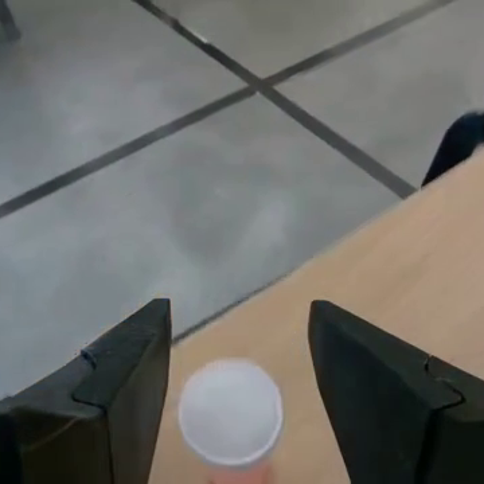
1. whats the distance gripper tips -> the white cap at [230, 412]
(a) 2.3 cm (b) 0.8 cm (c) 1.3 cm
a
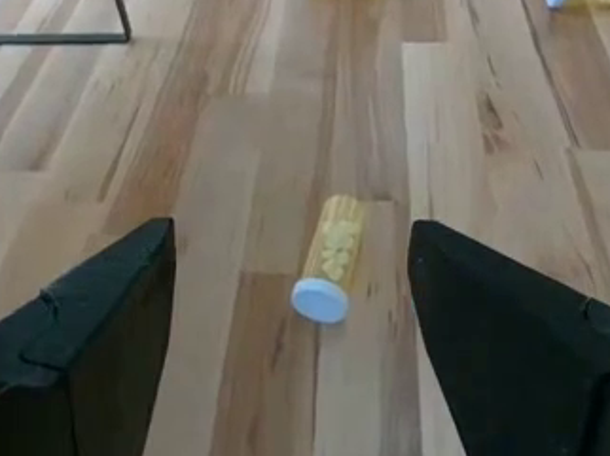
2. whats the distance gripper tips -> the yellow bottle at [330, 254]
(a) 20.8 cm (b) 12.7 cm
a
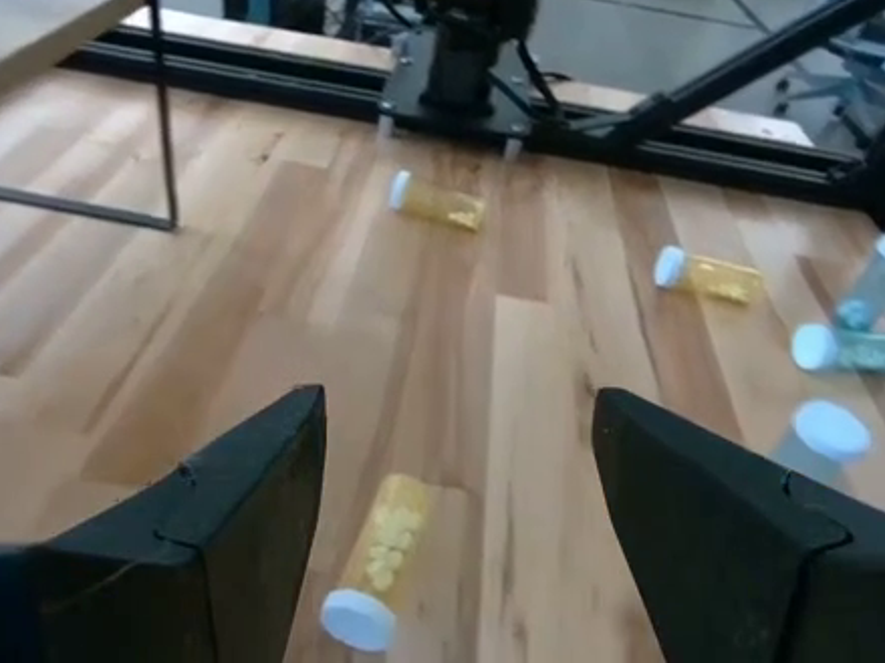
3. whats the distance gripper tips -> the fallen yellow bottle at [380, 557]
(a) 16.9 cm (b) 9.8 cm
a
